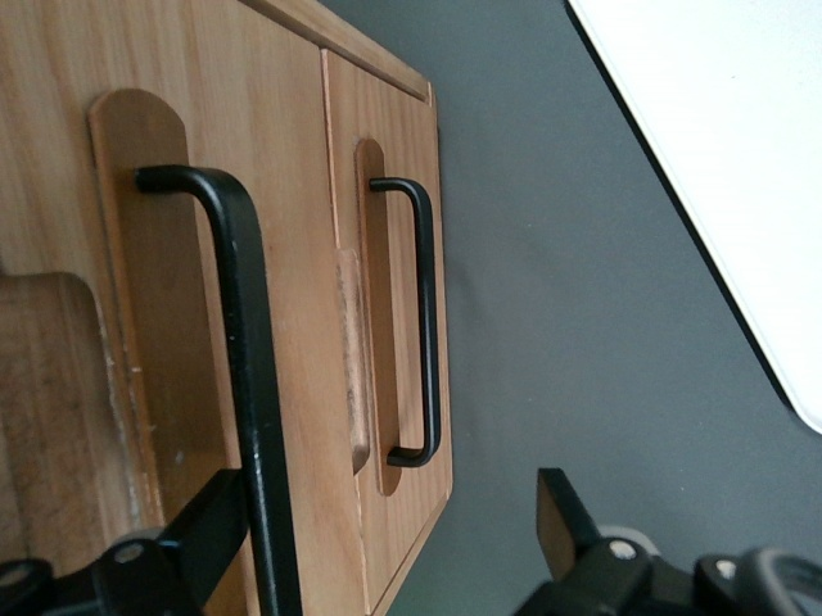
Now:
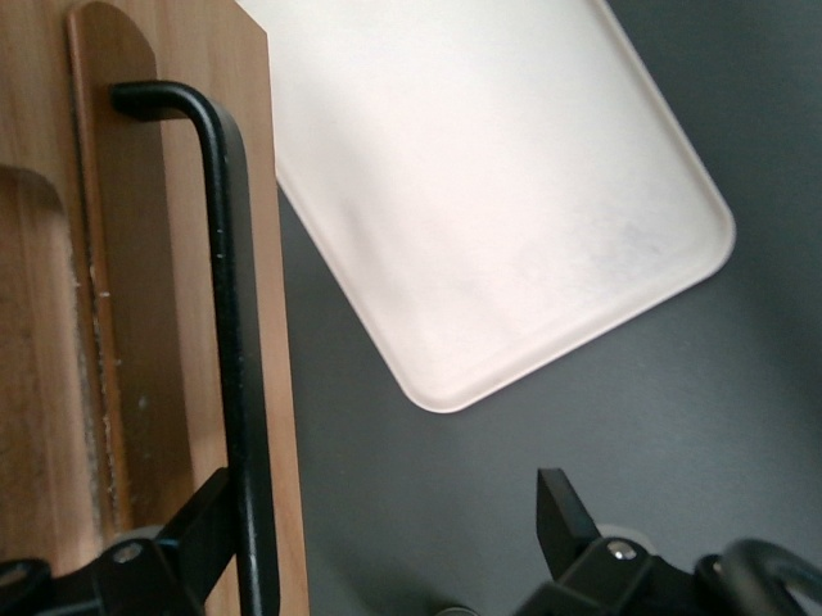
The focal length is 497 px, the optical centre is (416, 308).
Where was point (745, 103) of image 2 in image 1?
out of view
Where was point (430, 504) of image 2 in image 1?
[800, 539]
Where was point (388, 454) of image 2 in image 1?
[748, 476]
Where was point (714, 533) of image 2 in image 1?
out of view
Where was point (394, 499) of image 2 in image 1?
[749, 526]
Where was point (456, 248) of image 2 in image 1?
out of view
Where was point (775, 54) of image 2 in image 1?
out of view
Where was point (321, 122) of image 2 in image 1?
[715, 74]
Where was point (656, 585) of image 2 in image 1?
on the gripper
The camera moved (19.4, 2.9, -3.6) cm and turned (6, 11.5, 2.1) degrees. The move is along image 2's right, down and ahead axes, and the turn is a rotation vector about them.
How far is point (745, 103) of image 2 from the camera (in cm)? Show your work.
Same point in image 1: out of view, so can't triangulate
Estimated depth ≈ 34.6 cm
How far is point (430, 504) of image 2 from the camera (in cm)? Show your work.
Same point in image 1: (800, 539)
Lens distortion: small
With the camera's turn undone = (800, 539) rotated by (-6, -11.5, -2.1) degrees = (683, 560)
Shift in x = 683 - 430 = 253 px
Pixels from centre = 683 - 416 = 267 px
Depth = (focal length · move right - pixels from centre · move ahead) / shift = (497 · 19.4 - 267 · (-3.6)) / 253 = (9641.8 - (-961.2)) / 253 = 10603 / 253 = 41.9 cm
